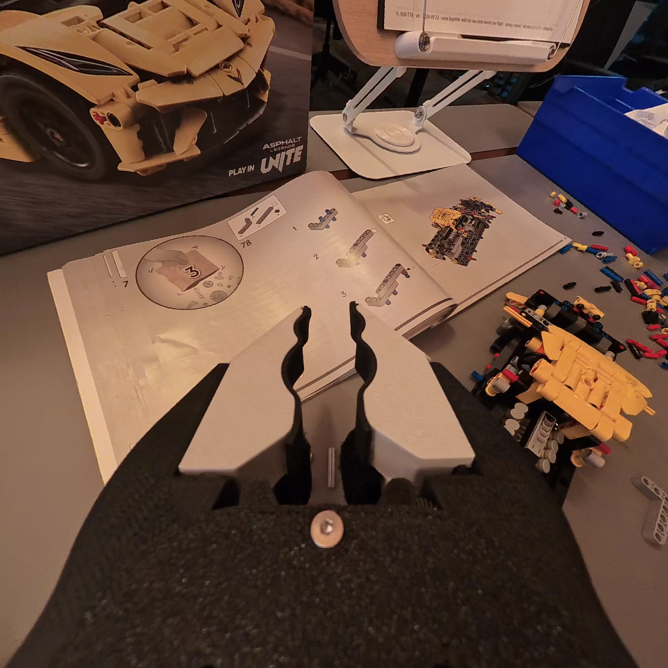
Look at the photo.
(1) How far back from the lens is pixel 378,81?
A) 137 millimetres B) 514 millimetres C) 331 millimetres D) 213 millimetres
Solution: C)
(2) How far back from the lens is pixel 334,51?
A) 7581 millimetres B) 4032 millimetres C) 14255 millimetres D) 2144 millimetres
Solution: D)
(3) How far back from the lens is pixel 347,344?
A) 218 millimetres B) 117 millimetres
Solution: A)
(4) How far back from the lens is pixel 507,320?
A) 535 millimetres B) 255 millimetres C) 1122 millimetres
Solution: B)
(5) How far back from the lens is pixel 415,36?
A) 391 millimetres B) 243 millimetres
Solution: B)
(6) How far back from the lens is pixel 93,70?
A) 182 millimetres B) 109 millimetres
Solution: A)
